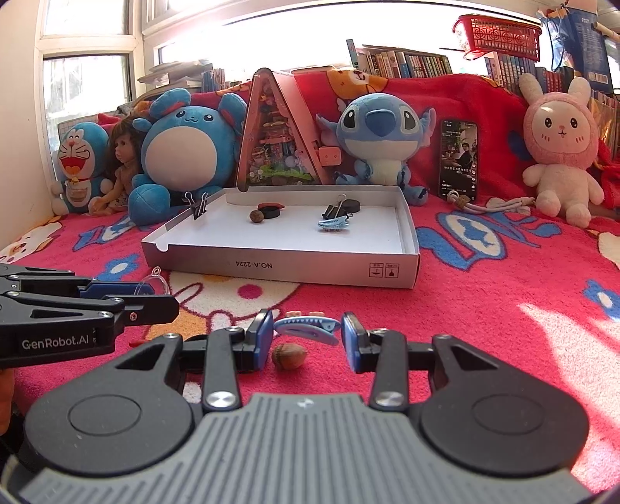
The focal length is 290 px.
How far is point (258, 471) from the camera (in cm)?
3.7
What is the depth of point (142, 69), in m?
0.772
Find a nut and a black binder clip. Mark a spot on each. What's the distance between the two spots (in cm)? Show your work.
Nut: pixel (287, 356), depth ~ 17.8 cm
Black binder clip: pixel (198, 207), depth ~ 40.7 cm
Gap across the image ~ 19.7 cm
Depth gap = 40.7 - 17.8 = 22.9 cm
Distance = sqrt(gap across the image**2 + depth gap**2) = sqrt(19.7**2 + 22.9**2) = 30.2 cm
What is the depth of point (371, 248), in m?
0.321
